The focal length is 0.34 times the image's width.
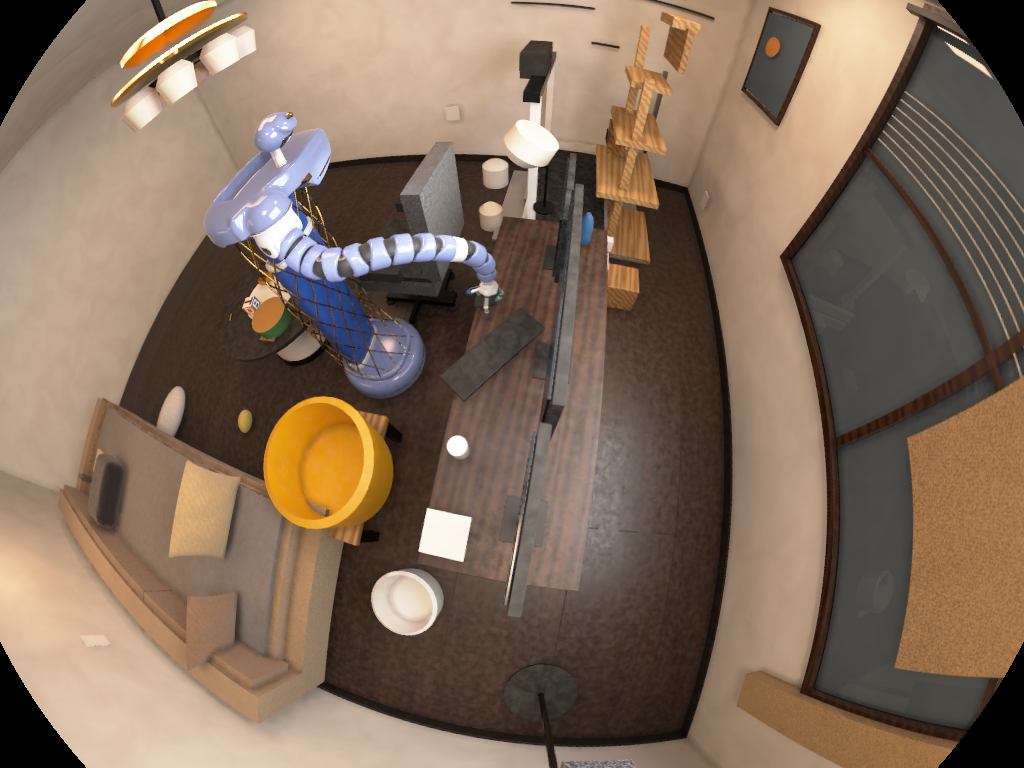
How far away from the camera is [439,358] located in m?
2.35

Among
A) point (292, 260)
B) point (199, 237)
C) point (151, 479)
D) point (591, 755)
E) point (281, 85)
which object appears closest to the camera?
point (292, 260)

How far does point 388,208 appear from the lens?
304.0cm

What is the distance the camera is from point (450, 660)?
1.57 meters

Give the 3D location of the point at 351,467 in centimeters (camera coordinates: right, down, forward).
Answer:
(-84.8, 44.1, 165.5)

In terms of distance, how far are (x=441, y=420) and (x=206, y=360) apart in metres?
2.52

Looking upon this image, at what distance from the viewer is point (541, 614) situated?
66.87 inches

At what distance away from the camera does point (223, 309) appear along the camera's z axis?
6.328 ft

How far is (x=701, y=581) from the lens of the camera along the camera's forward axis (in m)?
1.73

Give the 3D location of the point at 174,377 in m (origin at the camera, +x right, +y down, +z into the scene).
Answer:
(-3.440, -0.066, 2.323)

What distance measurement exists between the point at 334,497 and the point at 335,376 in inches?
40.64

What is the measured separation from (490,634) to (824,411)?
2116mm

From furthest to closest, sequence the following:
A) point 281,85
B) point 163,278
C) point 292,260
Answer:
point 163,278
point 281,85
point 292,260

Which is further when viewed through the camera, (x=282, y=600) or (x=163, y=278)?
(x=163, y=278)

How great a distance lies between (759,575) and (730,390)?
129.1 cm

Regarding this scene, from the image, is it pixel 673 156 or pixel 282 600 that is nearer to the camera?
pixel 282 600

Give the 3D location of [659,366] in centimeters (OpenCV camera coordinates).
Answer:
(105.6, -12.5, 232.0)

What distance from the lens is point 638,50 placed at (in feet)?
4.72

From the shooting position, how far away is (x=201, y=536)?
106.3cm

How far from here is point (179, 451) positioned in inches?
59.79

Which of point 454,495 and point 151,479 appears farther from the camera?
point 151,479

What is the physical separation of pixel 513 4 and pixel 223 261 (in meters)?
4.07

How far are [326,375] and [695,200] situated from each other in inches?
150.70
